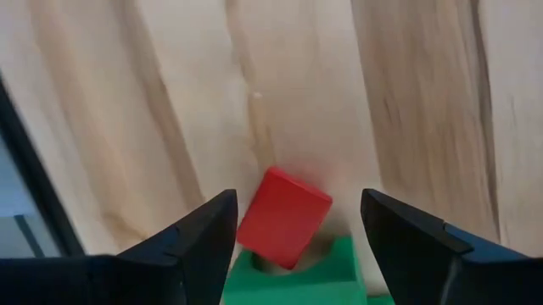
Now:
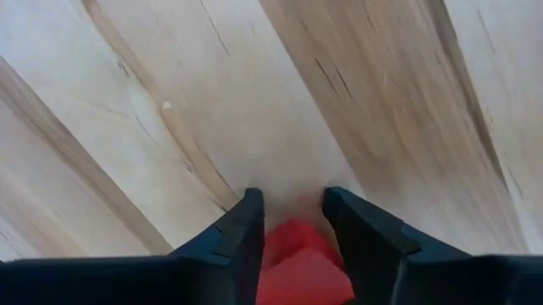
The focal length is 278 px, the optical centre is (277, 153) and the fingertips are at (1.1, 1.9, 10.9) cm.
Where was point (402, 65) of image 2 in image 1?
[446, 120]
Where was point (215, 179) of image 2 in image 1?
[269, 161]
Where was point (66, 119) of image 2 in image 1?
[169, 80]
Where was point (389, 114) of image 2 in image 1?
[425, 155]
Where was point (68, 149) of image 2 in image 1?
[157, 102]
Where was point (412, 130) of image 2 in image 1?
[440, 170]
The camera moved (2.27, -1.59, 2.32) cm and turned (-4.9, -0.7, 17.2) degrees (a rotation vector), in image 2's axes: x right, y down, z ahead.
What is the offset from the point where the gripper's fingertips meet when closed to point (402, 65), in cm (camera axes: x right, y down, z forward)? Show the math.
Same point in image 1: (446, 120)
Lens distortion: small
Without the rotation = (446, 120) rotated by (4.9, 0.7, -17.2) degrees = (433, 45)
Shift in x = 433 - 402 = 31 px
Pixels from centre = 433 - 277 = 156 px
Depth = (focal length * move right - pixels from centre * move ahead) / shift = (278 * 2.27 - 156 * 2.32) / 31 = (631.06 - 361.92) / 31 = 269.14 / 31 = 8.7 cm
Right of the camera = (x - centre x) * depth / focal length = (402 - 277) * 8.7 / 278 = 3.9 cm
Down from the camera = (y - centre y) * depth / focal length = (65 - 153) * 8.7 / 278 = -2.8 cm
Offset = (right, down, depth) - fingertips = (3.9, -2.8, 8.7) - (1.1, 1.9, 10.9) = (2.8, -4.7, -2.2) cm
If I closed now, would that point be between the fingertips? no
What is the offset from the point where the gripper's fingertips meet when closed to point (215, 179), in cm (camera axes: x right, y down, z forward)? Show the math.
Same point in image 1: (269, 161)
Lens distortion: small
Without the rotation = (269, 161) rotated by (4.9, 0.7, -17.2) degrees = (272, 139)
Shift in x = 272 - 215 = 57 px
Pixels from centre = 272 - 277 = -5 px
Depth = (focal length * move right - pixels from centre * move ahead) / shift = (278 * 2.27 - (-5) * 2.32) / 57 = (631.06 - (-11.6)) / 57 = 642.66 / 57 = 11.3 cm
Right of the camera = (x - centre x) * depth / focal length = (215 - 277) * 11.3 / 278 = -2.5 cm
Down from the camera = (y - centre y) * depth / focal length = (179 - 153) * 11.3 / 278 = 1.1 cm
Offset = (right, down, depth) - fingertips = (-2.5, 1.1, 11.3) - (1.1, 1.9, 10.9) = (-3.6, -0.8, 0.4) cm
If I closed now, would that point be between the fingertips? maybe
